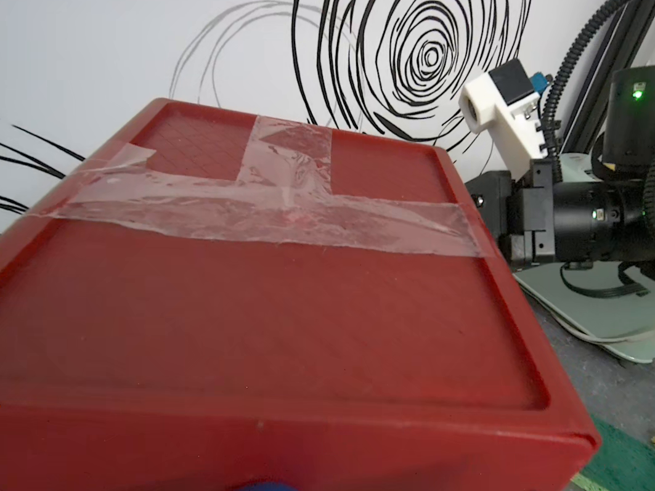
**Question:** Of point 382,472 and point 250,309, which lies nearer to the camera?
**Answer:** point 382,472

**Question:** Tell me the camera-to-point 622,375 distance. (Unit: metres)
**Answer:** 0.437

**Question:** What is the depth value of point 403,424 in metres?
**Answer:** 0.101

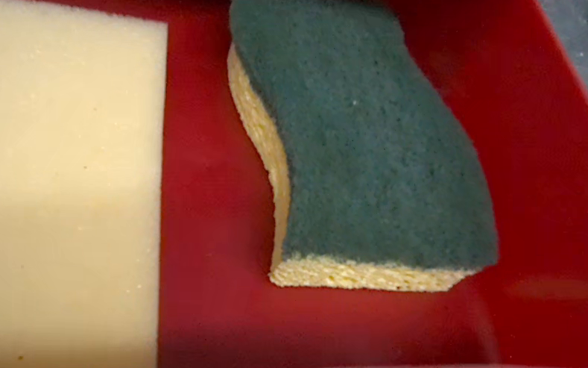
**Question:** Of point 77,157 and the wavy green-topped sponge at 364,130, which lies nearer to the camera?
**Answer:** point 77,157

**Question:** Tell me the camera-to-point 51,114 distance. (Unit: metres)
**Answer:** 0.132

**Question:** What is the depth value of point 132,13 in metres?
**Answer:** 0.193

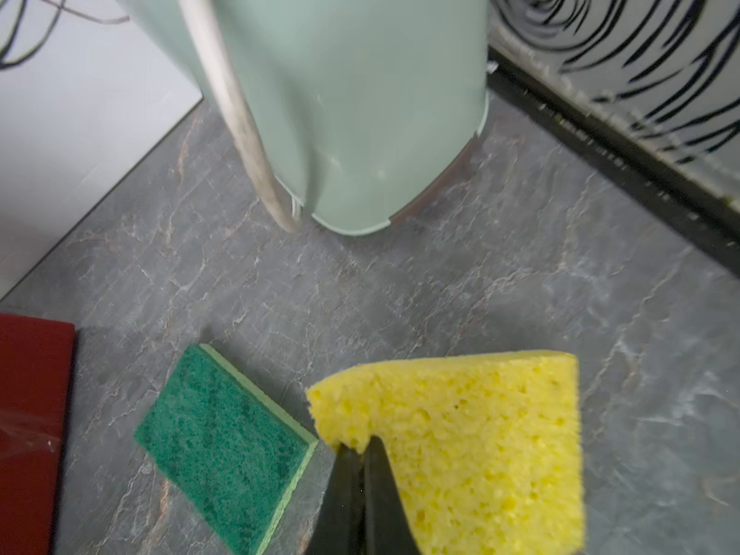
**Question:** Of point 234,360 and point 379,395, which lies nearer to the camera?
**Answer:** point 379,395

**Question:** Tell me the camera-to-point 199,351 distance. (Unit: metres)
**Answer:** 0.214

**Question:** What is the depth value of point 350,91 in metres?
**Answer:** 0.109

